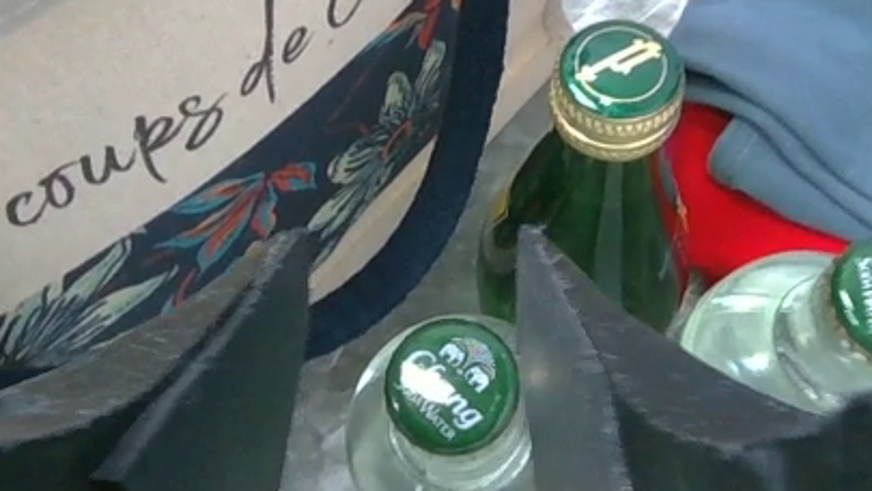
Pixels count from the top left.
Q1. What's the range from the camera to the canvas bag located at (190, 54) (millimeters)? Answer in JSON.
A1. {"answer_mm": 169}

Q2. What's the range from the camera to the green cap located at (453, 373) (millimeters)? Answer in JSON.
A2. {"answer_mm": 164}

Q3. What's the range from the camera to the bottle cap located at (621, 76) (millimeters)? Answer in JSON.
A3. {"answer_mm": 172}

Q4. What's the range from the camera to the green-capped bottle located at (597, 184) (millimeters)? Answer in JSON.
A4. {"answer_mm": 197}

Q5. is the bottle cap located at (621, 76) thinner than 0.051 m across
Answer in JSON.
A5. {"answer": true}

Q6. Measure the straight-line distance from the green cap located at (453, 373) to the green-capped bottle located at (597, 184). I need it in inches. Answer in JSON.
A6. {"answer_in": 2.3}

